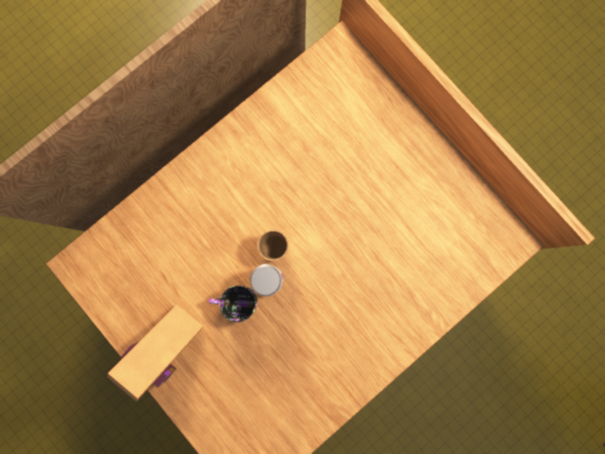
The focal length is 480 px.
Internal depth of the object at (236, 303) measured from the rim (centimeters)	7 cm
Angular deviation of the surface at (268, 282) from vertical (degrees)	90°
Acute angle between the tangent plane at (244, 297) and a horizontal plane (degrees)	0°
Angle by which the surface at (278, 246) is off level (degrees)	0°
